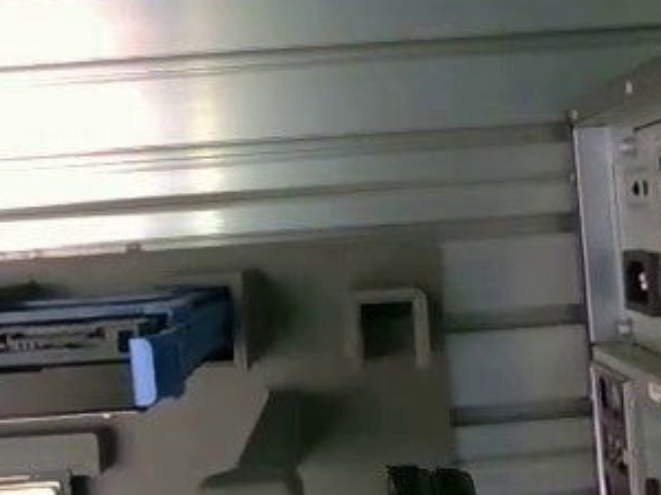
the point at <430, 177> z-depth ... 37.4 centimeters
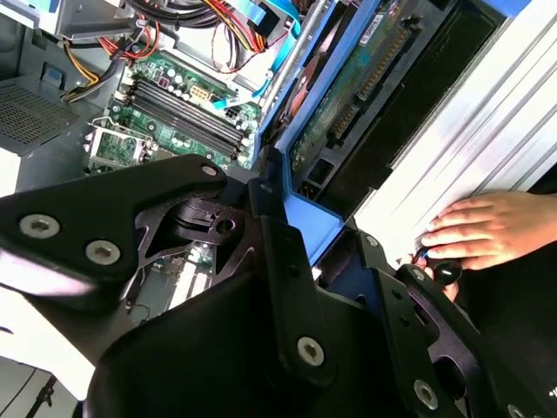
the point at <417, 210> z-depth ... 47.5 centimeters
